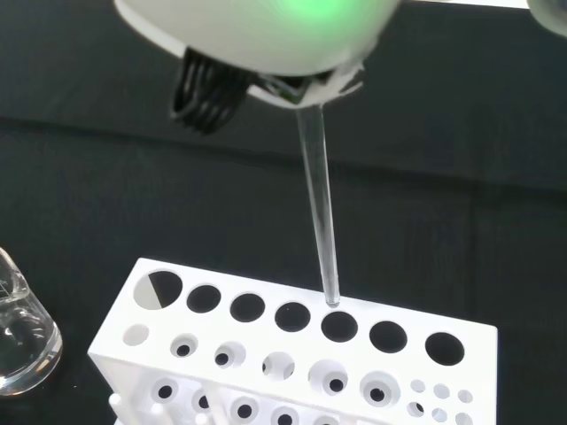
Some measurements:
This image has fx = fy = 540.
1. Is distance camera to the point at 475,368 smaller than 6.2 inches? Yes or no?
No.
2. How much distance lies between the point at 11,58 and the point at 475,368, point to point? [inches]
A straight line from the point at 11,58 to the point at 475,368 would be 26.3 inches long.
3. For this image, determine the depth of the point at 11,58. [inches]
Relative to the camera, the point at 11,58 sits at a depth of 27.5 inches.
4. Of the two, the point at 254,301 and the point at 281,224, which one is farther back?
Checking the point at 254,301 against the point at 281,224, the farther from the camera turns out to be the point at 281,224.
5. Estimate, in the real 3D scene, the distance from the point at 275,194 to the point at 281,224. [inches]
The Euclidean distance from the point at 275,194 to the point at 281,224 measures 1.5 inches.
